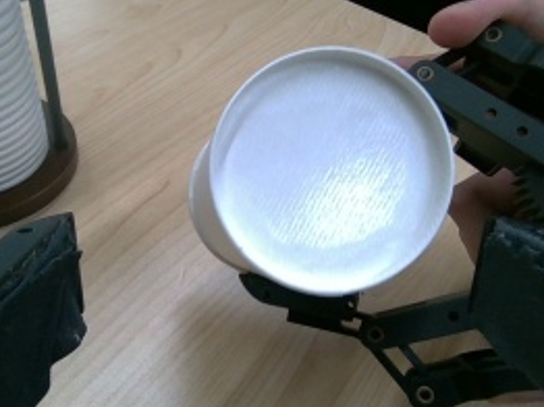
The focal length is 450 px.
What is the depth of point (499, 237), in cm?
8.4
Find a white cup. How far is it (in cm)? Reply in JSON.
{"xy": [322, 171], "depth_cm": 10.1}
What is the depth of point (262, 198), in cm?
10.1
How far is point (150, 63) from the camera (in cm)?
34.4
